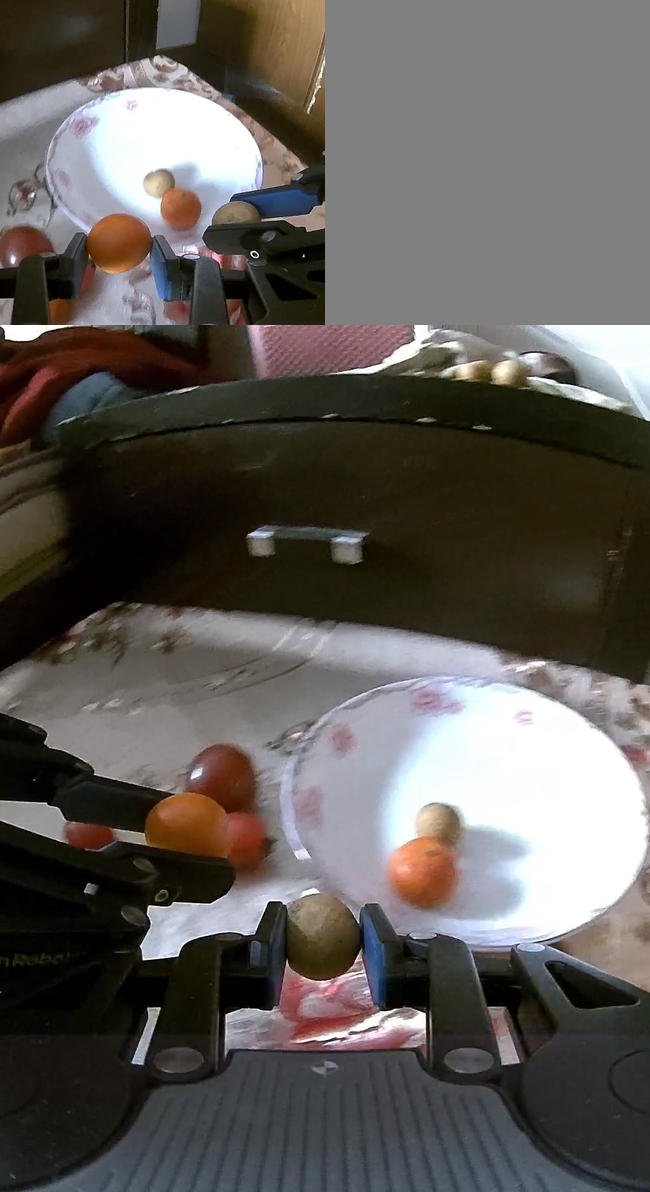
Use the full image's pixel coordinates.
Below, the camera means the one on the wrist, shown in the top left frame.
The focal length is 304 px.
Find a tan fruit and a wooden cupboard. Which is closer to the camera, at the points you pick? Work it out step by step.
Tan fruit: pixel (158, 182), depth ≈ 22.1 cm
Wooden cupboard: pixel (321, 1), depth ≈ 45.5 cm
Compare the depths: 22.1 < 45.5
Closer: tan fruit
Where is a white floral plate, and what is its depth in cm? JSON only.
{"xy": [219, 120], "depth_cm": 26.9}
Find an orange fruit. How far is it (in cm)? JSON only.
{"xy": [119, 242], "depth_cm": 13.5}
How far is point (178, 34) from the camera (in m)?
0.829
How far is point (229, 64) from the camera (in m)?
0.783
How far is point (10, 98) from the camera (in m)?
0.317
